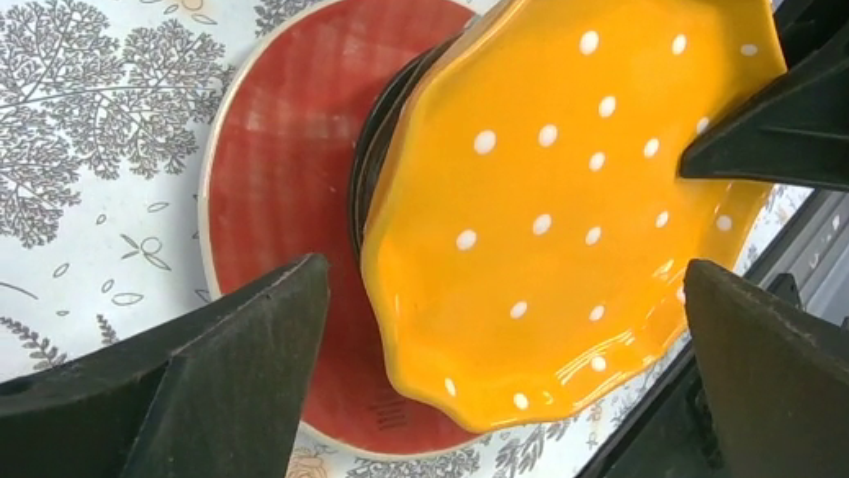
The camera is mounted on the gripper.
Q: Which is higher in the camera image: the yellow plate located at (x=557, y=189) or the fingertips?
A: The yellow plate located at (x=557, y=189)
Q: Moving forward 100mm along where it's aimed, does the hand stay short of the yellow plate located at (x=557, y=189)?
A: No
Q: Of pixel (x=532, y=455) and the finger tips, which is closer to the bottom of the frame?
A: Pixel (x=532, y=455)
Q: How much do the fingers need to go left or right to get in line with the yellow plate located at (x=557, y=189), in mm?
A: Right: 18mm
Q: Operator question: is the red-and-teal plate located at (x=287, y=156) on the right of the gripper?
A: No
